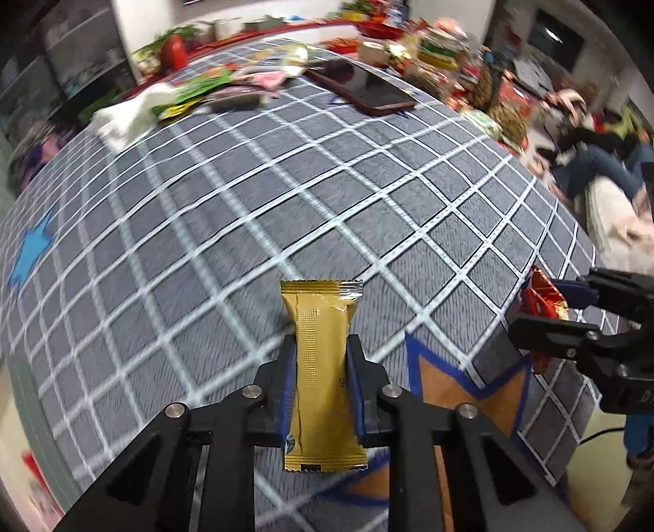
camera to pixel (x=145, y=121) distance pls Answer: It's about 20.7 cm away.
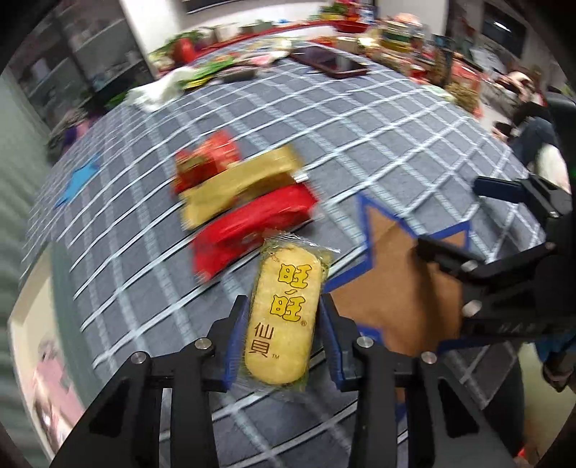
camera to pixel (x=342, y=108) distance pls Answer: It's about 20.1 cm away.
